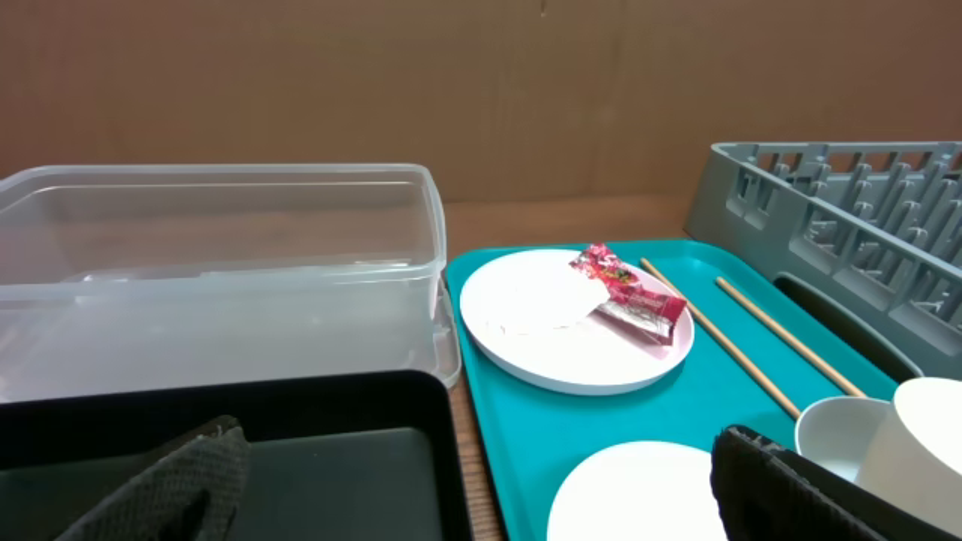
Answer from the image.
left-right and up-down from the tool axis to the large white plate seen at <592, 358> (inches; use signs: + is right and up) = [3.3, -5.9]
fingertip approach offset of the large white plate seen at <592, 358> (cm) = 23.1
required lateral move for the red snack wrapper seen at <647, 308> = right
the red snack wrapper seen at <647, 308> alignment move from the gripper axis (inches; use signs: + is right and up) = [5.0, -4.7]
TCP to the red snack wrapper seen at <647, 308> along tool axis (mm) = 255
